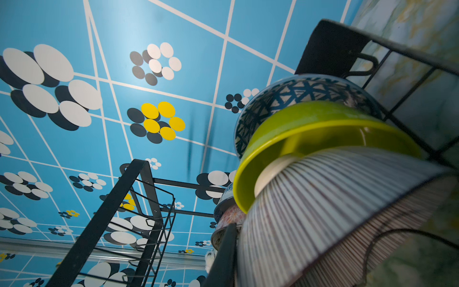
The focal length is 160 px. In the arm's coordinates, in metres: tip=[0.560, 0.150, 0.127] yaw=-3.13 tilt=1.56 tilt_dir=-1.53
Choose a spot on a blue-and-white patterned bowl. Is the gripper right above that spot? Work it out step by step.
Blue-and-white patterned bowl: pixel (298, 92)
Going straight down, the gripper lands at: (399, 257)
Offset right in the image ≈ 0.072 m, after correcting for the viewing angle (in raw pixels, the point is left of the landing spot)
Offset up in the image ≈ 0.055 m
Image right, in the arm's axes = (cos(yaw), sin(yaw)) = (cos(-3.13), sin(-3.13)) = (-1.000, -0.012)
Image up, in the arm's axes = (-sin(yaw), cos(yaw)) = (0.012, -1.000)
Move = offset right · image right + offset up · image up = 0.072 · (-1.000, -0.012) + 0.055 · (0.012, -1.000) = (-0.071, -0.056) m
New position = tip + move = (0.560, 0.150) + (-0.071, -0.056) = (0.489, 0.094) m
Length of the move = √((-0.071)² + (-0.056)²) = 0.090 m
Lined up (within 0.02 m)? 0.090 ≥ 0.02, so no
